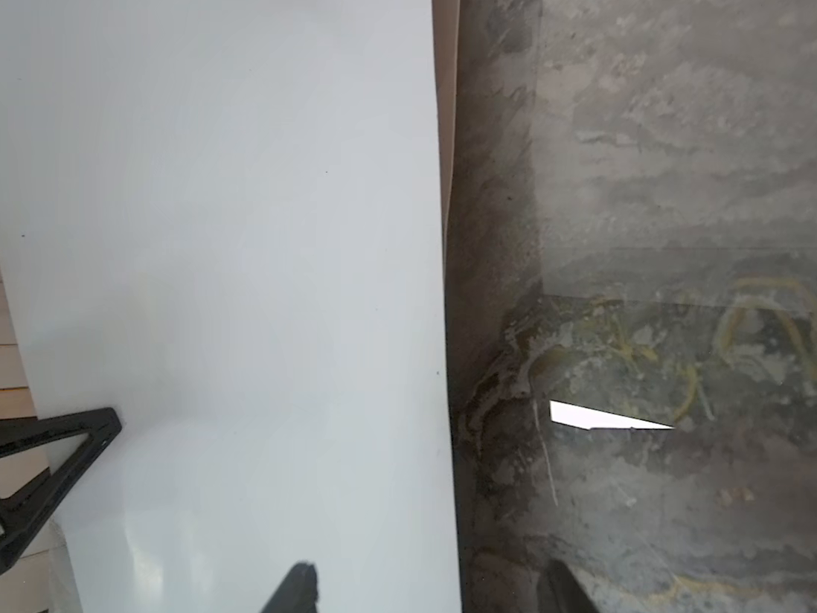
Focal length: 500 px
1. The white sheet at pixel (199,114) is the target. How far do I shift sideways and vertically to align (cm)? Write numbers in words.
Ten centimetres to the left, six centimetres up
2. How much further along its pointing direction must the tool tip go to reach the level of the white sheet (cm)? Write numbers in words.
Seventeen centimetres
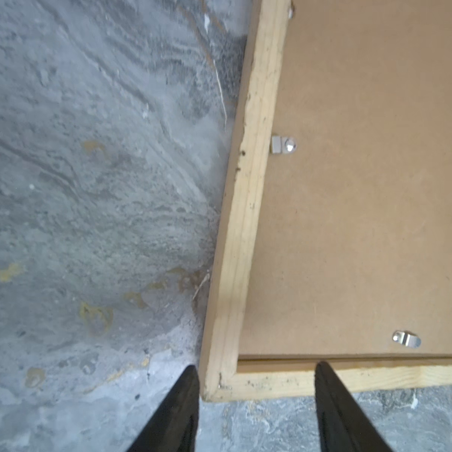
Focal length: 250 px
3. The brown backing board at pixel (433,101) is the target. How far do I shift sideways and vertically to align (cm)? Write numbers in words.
Twelve centimetres to the right, nine centimetres up
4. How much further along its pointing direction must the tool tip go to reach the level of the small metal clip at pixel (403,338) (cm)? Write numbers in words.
Seven centimetres
